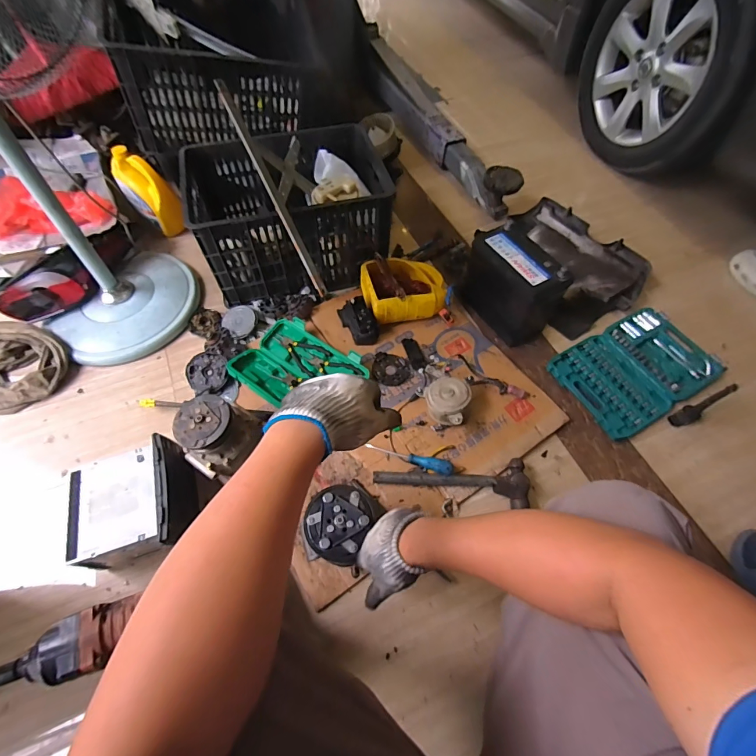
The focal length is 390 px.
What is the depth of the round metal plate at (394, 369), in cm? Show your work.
Edge pixels: (370, 370), (412, 370)
Physical size across the view ≈ 10.7 cm
Apparent size = 412 − 370 = 42 px
Distance from the camera = focal length × physical size / apparent size = 390 × 10.7 / 42 = 99.4 cm
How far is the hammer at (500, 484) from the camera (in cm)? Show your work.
Edge pixels: (374, 483), (530, 483)
Physical size across the view ≈ 32.9 cm
Apparent size = 530 − 374 = 156 px
Distance from the camera = focal length × physical size / apparent size = 390 × 32.9 / 156 = 82.2 cm
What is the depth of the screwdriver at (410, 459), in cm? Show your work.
Edge pixels: (366, 447), (453, 465)
Physical size across the view ≈ 19.6 cm
Apparent size = √((453 − 366)² + (465 − 447)²) = 89 px
Distance from the camera = focal length × physical size / apparent size = 390 × 19.6 / 89 = 85.9 cm
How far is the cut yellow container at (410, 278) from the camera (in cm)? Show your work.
Edge pixels: (360, 288), (448, 288)
Physical size across the view ≈ 23.7 cm
Apparent size = 448 − 360 = 88 px
Distance from the camera = focal length × physical size / apparent size = 390 × 23.7 / 88 = 105.0 cm
